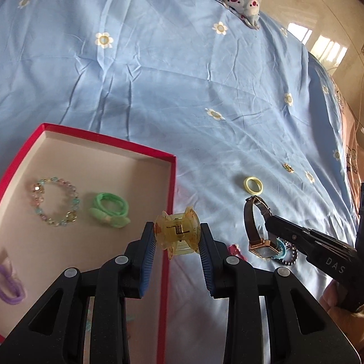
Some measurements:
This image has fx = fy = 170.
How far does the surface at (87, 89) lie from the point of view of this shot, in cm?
Roughly 29.9 cm from the viewpoint.
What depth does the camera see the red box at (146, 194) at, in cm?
The depth is 21.9 cm.
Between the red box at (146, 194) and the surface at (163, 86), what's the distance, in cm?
The distance is about 28.7 cm.
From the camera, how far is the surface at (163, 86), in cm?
About 36.8 cm.
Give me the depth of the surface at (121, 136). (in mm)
It's 279 mm away.
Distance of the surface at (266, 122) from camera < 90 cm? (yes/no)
Yes
